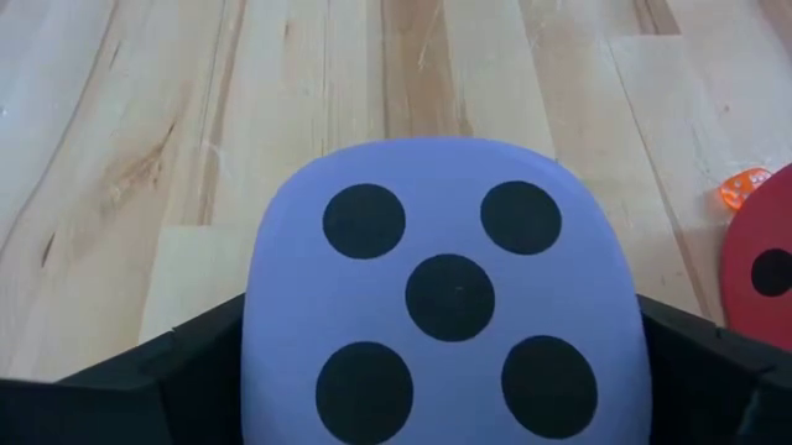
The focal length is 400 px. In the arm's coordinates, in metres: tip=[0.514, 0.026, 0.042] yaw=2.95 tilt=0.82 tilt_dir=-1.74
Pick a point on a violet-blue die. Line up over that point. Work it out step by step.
Violet-blue die: at (444, 303)
Spot straight below the gripper: (435, 296)
Error right in the image ≈ -0.002 m
Error up in the image ≈ -0.013 m
Image right, in the arm's axes = (cos(yaw), sin(yaw)) = (cos(2.95), sin(2.95)) = (-0.982, 0.190)
Image up, in the arm's axes = (-sin(yaw), cos(yaw)) = (-0.190, -0.982)
Move = error right × image right + error up × image up = -0.002 × (-0.982, 0.190) + (-0.013) × (-0.190, -0.982) = (0.004, 0.012) m
Target = tip + move = (0.514, 0.026) + (0.004, 0.012) = (0.518, 0.038) m
Distance to move = √(0.004² + 0.012²) = 0.013 m
Already lined up (within 0.02 m)? 0.013 < 0.02, so yes
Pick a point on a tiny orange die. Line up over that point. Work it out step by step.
Tiny orange die: at (738, 187)
Spot straight below the gripper: (435, 296)
Error right in the image ≈ 0.137 m
Error up in the image ≈ 0.061 m
Image right, in the arm's axes = (cos(yaw), sin(yaw)) = (cos(2.95), sin(2.95)) = (-0.982, 0.190)
Image up, in the arm's axes = (-sin(yaw), cos(yaw)) = (-0.190, -0.982)
Move = error right × image right + error up × image up = 0.137 × (-0.982, 0.190) + 0.061 × (-0.190, -0.982) = (-0.146, -0.034) m
Target = tip + move = (0.514, 0.026) + (-0.146, -0.034) = (0.368, -0.008) m
Distance to move = √((-0.146)² + (-0.034)²) = 0.150 m
Already lined up (within 0.02 m)? 0.150 ≥ 0.02, so no
